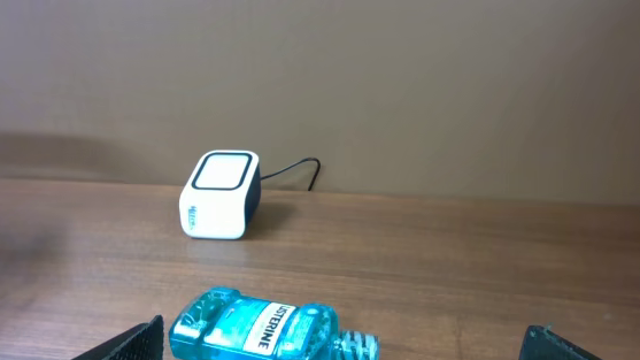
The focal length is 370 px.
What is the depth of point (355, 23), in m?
0.52
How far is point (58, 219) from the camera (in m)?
0.55
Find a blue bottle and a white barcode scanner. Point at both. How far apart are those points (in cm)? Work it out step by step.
Blue bottle: pixel (274, 338), depth ≈ 28.2 cm
White barcode scanner: pixel (221, 194), depth ≈ 48.3 cm
Difference in the image plane ≈ 15.5 cm
Depth difference = 48.3 − 28.2 = 20.1 cm
Total distance = √(difference in the image plane² + depth difference²) = √(15.5² + 20.1²) = 25.4 cm
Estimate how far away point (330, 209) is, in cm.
57.6
